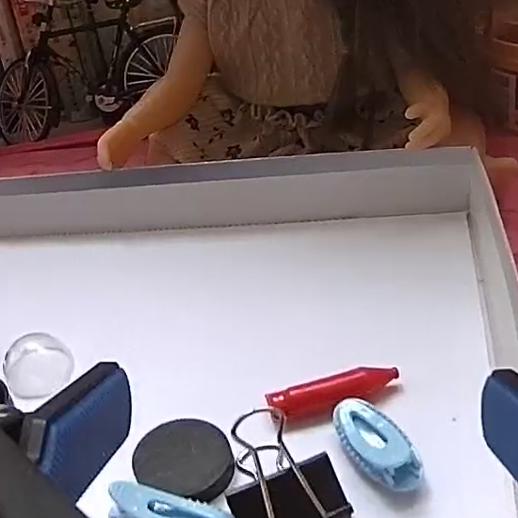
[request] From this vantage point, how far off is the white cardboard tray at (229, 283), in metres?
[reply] 0.296 metres from the camera.
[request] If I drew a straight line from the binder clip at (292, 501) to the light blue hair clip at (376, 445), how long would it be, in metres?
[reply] Roughly 0.033 metres.
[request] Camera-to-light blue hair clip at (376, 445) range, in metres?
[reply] 0.206 metres or so.
